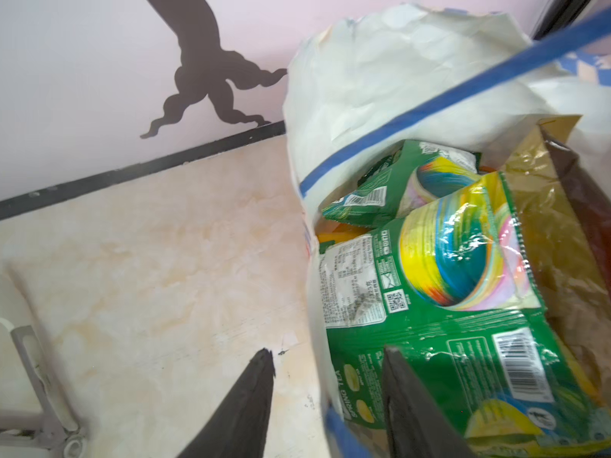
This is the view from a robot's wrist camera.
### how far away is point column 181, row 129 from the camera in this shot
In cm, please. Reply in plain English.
From the lens, point column 181, row 129 is about 41.0cm away.

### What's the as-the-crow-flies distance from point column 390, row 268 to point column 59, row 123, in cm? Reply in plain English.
The vector from point column 390, row 268 to point column 59, row 123 has a length of 44.5cm.

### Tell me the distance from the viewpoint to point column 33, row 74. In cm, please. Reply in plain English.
Point column 33, row 74 lies at roughly 29.7cm from the camera.

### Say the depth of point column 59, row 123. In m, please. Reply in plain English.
Along the camera's viewing axis, point column 59, row 123 is 0.351m out.

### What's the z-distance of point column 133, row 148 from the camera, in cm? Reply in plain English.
Point column 133, row 148 has a depth from the camera of 41.7cm.

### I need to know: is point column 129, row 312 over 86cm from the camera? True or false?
False

